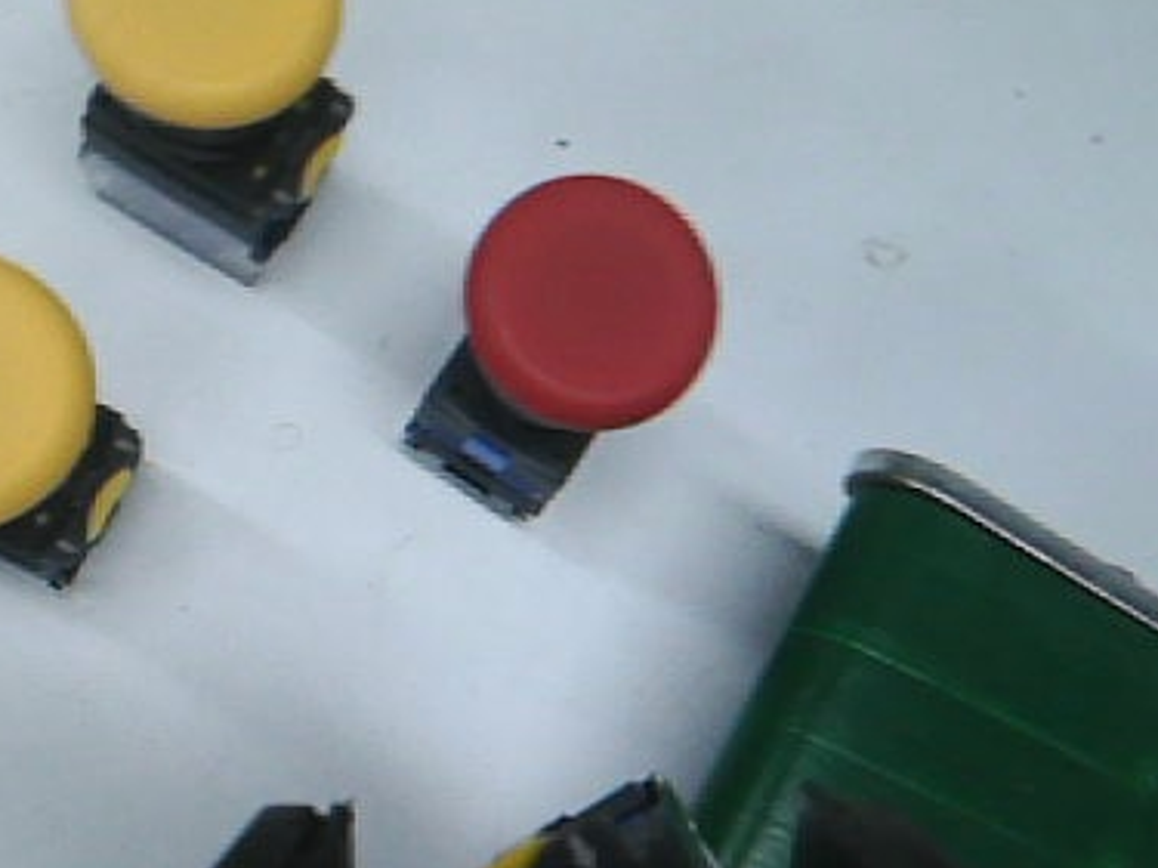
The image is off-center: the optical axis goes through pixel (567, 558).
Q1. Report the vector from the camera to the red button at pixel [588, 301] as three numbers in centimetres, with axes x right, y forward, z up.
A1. (0.3, 21.9, 3.7)

